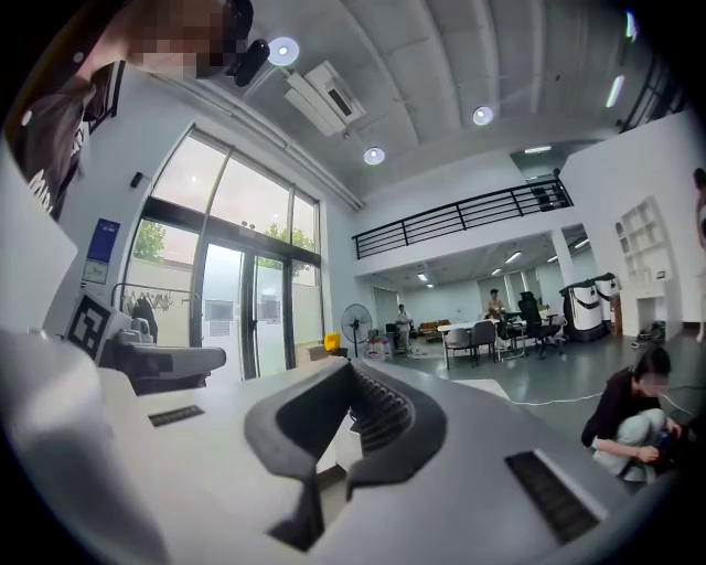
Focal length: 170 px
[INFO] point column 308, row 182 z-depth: 376 centimetres
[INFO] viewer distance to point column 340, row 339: 359 centimetres
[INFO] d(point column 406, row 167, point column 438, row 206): 176 centimetres
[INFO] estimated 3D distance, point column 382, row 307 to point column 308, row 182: 490 centimetres
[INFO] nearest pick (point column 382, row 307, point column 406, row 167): Point column 406, row 167
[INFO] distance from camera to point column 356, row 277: 490 centimetres
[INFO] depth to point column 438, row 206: 393 centimetres
